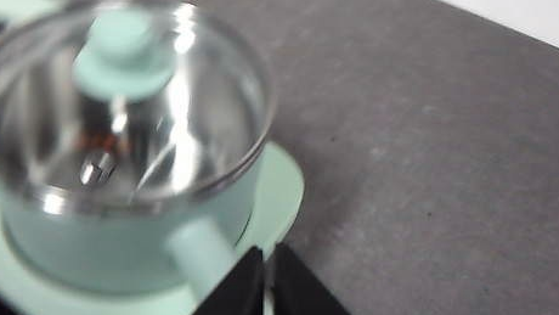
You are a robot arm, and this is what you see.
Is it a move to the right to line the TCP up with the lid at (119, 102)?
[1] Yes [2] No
2
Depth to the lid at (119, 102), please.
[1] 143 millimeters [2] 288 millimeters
2
